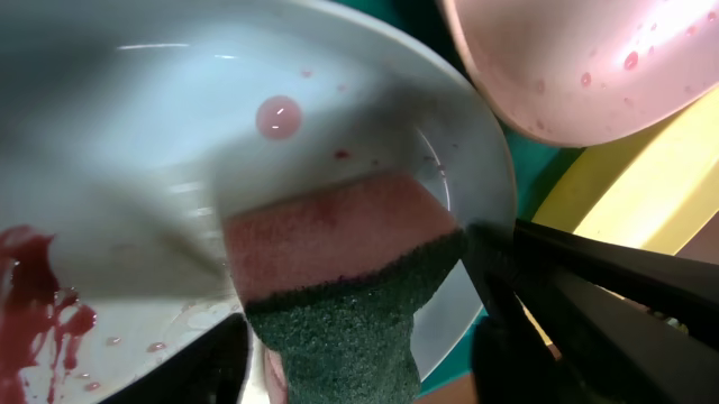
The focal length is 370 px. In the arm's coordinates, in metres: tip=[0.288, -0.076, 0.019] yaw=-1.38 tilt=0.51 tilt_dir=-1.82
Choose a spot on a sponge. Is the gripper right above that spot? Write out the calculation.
Sponge: at (345, 254)
Where the gripper would land: (356, 332)
Offset right in the image ≈ -0.001 m
Offset up in the image ≈ 0.026 m
Image right, in the arm's axes = (cos(yaw), sin(yaw)) = (cos(-1.38), sin(-1.38)) = (0.190, -0.982)
Image up, in the arm's axes = (-sin(yaw), cos(yaw)) = (0.982, 0.190)
Move = offset right · image right + offset up · image up = -0.001 · (0.190, -0.982) + 0.026 · (0.982, 0.190) = (0.025, 0.006) m
Target = tip + move = (0.288, -0.076) + (0.025, 0.006) = (0.313, -0.070) m
Distance to move = √(0.025² + 0.006²) = 0.026 m
Lined up (within 0.02 m)? 0.026 ≥ 0.02, so no
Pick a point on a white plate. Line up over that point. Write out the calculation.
White plate: at (140, 77)
Where the gripper would land: (356, 332)
Offset right in the image ≈ -0.029 m
Offset up in the image ≈ 0.064 m
Image right, in the arm's axes = (cos(yaw), sin(yaw)) = (cos(-1.38), sin(-1.38)) = (0.190, -0.982)
Image up, in the arm's axes = (-sin(yaw), cos(yaw)) = (0.982, 0.190)
Move = offset right · image right + offset up · image up = -0.029 · (0.190, -0.982) + 0.064 · (0.982, 0.190) = (0.057, 0.041) m
Target = tip + move = (0.288, -0.076) + (0.057, 0.041) = (0.345, -0.035) m
Distance to move = √(0.057² + 0.041²) = 0.070 m
Lined up already (within 0.02 m)? 0.070 ≥ 0.02, so no
